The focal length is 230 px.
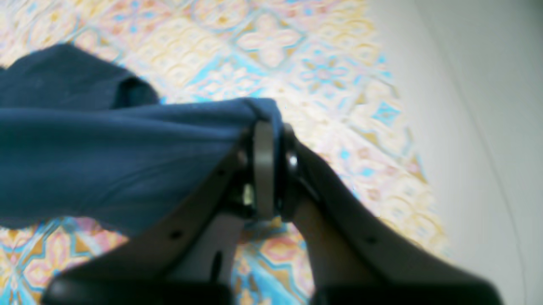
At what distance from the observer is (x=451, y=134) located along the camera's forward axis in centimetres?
27.1

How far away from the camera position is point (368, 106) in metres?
0.28

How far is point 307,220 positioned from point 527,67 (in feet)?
1.37

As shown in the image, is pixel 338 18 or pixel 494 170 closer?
pixel 494 170

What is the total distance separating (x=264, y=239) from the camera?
0.766ft

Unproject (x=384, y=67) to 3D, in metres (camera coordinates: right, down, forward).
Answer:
(0.146, -0.110, 0.299)

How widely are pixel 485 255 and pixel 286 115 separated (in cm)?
25.2

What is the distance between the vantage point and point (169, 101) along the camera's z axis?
282mm

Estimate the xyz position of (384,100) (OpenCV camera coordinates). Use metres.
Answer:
(0.139, -0.065, 0.284)

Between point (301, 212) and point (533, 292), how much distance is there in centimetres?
30.0

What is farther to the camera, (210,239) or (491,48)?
(491,48)

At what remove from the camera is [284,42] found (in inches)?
12.27

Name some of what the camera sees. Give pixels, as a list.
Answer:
- t-shirt (105, 148)

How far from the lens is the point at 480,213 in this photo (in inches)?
9.57

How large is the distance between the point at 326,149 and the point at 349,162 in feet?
0.10

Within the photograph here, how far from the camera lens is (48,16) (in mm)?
326

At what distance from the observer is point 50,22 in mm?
322

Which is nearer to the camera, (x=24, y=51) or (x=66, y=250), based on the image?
(x=66, y=250)
